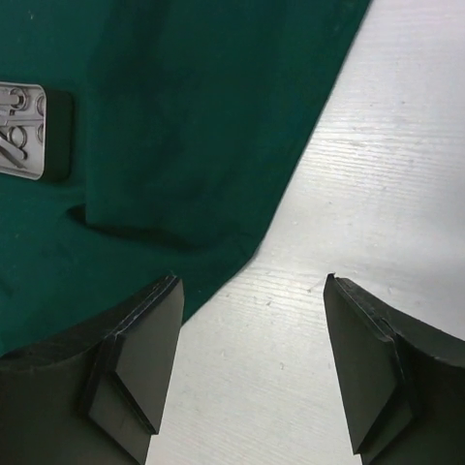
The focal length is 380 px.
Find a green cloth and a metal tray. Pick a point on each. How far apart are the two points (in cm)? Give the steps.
Green cloth: at (201, 94), depth ≈ 30.1 cm
Metal tray: at (9, 128), depth ≈ 41.2 cm
Gap across the image ≈ 22.5 cm
Depth gap = 41.2 - 30.1 = 11.1 cm
Distance = √(gap across the image² + depth gap²) = √(22.5² + 11.1²) = 25.1 cm
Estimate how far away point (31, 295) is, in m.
0.426
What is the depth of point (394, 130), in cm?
24.6
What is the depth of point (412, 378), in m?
0.070
